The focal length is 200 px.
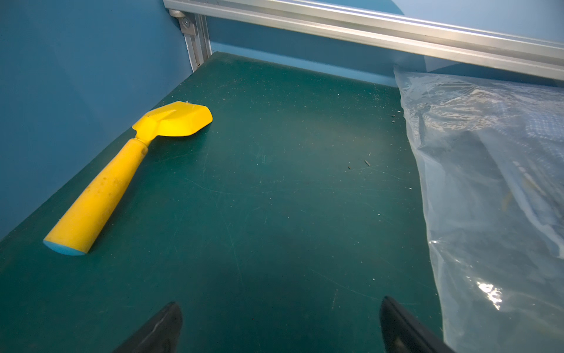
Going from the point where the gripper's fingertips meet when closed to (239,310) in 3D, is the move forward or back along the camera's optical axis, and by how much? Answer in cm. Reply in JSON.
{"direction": "forward", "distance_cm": 4.1}

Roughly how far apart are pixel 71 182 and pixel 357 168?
0.287 m

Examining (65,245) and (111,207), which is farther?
(111,207)

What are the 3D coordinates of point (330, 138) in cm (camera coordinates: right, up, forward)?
(6.2, 4.6, 24.4)

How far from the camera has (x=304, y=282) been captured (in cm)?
15.0

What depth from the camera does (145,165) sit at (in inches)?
7.96

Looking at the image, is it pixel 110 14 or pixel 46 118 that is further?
pixel 110 14

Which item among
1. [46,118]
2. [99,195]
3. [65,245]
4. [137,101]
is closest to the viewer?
[65,245]

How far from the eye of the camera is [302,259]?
16.0cm

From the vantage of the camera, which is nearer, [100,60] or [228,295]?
[228,295]

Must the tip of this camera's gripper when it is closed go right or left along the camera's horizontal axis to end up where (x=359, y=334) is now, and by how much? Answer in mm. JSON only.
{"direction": "right", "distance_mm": 54}

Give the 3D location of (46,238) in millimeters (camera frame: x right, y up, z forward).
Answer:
(-162, -39, 136)

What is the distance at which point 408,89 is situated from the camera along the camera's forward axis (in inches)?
12.29

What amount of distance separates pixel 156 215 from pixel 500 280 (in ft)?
0.938

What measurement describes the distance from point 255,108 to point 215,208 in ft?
0.495

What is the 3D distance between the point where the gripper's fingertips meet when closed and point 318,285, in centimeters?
6.6

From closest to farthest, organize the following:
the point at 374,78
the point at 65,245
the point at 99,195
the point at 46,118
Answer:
the point at 65,245 → the point at 99,195 → the point at 46,118 → the point at 374,78

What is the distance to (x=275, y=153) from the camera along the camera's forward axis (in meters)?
0.226

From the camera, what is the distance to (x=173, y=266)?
14.9 centimetres

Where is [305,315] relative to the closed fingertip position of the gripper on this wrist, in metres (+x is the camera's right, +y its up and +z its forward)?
(0.017, -0.039, 0.042)

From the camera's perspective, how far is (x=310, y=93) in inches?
11.84

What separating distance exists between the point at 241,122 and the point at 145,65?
7.68 inches

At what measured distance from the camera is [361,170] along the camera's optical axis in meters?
0.218

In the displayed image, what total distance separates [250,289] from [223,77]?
0.288 meters

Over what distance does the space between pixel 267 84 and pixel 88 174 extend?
0.243m

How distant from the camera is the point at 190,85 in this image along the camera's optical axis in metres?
0.296

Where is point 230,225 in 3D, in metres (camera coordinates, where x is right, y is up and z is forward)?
(-0.044, -0.038, 0.172)
